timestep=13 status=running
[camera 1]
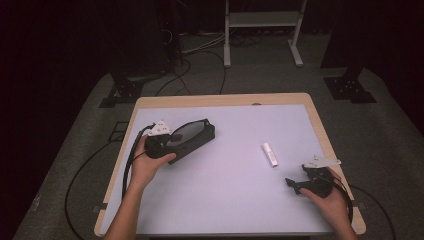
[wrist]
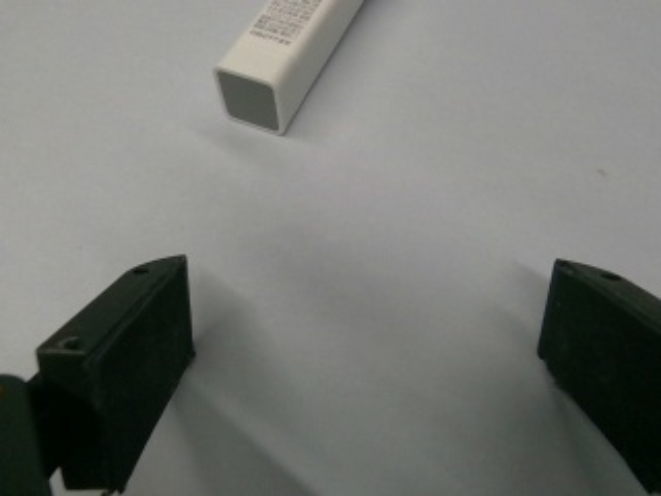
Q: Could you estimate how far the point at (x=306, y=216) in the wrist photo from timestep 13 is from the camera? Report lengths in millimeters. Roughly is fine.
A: approx. 117mm
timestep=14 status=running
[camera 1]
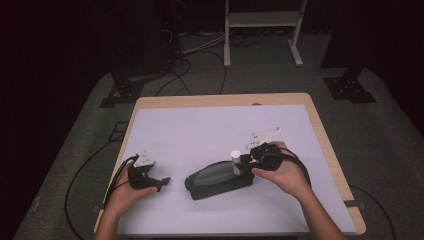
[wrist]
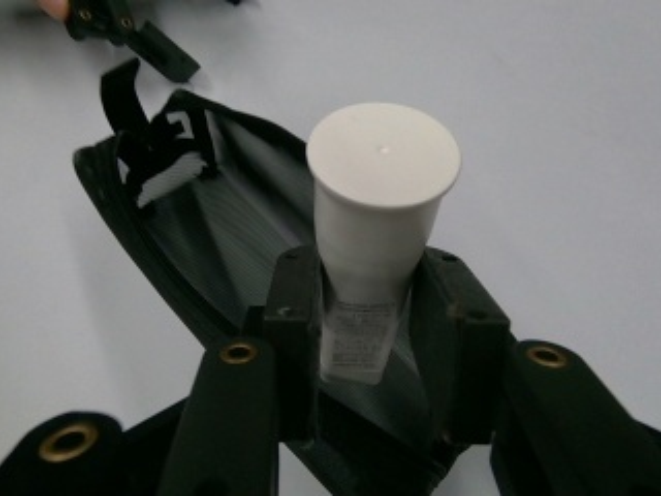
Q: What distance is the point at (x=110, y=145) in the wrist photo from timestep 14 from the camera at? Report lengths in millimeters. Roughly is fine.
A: approx. 185mm
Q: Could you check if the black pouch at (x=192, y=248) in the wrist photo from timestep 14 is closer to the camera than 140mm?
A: no
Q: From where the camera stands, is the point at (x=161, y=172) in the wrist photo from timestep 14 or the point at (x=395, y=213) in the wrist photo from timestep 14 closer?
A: the point at (x=395, y=213) in the wrist photo from timestep 14
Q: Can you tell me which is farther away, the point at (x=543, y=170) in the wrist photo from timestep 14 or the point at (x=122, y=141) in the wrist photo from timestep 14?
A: the point at (x=543, y=170) in the wrist photo from timestep 14
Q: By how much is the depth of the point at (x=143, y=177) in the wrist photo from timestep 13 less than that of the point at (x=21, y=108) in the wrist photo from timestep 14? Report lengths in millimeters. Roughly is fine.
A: 173mm
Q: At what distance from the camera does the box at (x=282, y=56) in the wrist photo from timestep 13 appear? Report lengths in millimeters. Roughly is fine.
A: approx. 117mm
